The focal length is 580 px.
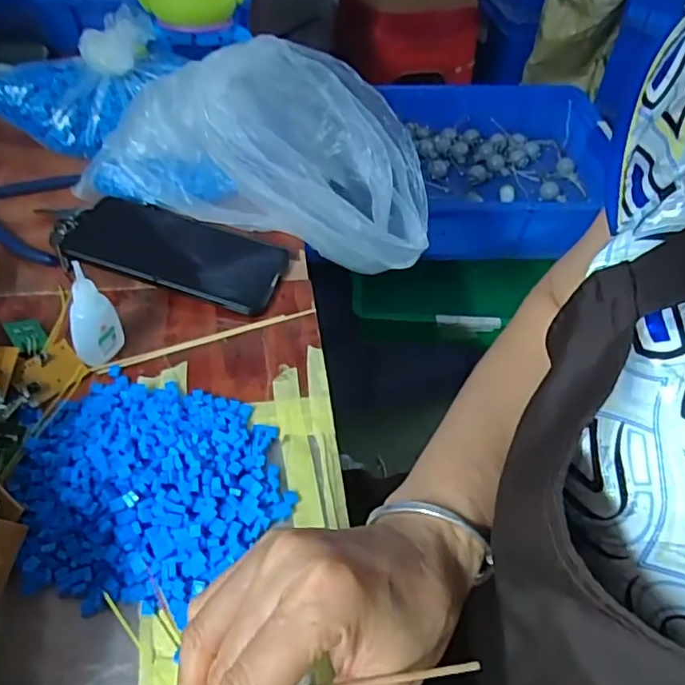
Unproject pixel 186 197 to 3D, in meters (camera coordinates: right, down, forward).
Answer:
(-0.144, -0.135, 0.525)

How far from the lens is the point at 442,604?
232 mm

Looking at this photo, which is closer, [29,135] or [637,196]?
[637,196]

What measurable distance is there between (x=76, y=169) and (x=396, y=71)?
1.327 metres

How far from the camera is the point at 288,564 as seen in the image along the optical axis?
21.4 centimetres

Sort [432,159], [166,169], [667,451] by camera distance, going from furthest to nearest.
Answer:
[432,159] → [166,169] → [667,451]

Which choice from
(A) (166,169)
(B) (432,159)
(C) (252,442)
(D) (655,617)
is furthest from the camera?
(B) (432,159)

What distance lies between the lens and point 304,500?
0.355m

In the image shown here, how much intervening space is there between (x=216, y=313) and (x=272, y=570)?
27.4cm

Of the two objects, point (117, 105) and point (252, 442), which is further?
point (117, 105)

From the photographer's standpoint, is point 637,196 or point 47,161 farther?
point 47,161

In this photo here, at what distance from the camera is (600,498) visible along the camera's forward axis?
21.3 cm

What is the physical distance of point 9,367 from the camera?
0.390 meters

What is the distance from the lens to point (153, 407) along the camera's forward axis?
0.381 metres

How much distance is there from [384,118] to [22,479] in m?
0.427

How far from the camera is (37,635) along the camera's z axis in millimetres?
300

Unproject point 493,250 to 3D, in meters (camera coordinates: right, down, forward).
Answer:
(0.259, -0.159, 1.001)

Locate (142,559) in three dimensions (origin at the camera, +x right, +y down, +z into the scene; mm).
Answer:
(-109, 117, 318)

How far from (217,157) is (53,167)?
0.263 meters

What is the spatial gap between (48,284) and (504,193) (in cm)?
90.6

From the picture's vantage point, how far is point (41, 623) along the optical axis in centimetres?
30.5

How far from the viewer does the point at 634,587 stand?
19.4cm

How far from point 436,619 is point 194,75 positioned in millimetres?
425
